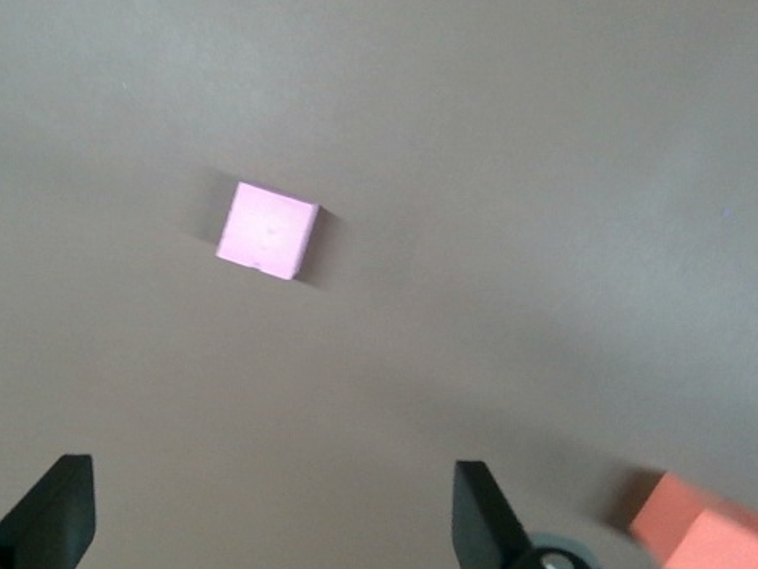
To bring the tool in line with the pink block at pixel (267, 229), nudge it left.
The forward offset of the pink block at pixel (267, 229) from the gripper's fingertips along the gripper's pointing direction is 13 inches.
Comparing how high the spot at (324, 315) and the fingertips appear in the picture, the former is higher.
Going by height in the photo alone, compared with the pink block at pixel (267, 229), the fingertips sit lower.
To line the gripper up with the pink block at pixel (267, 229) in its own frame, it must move 2 inches up.
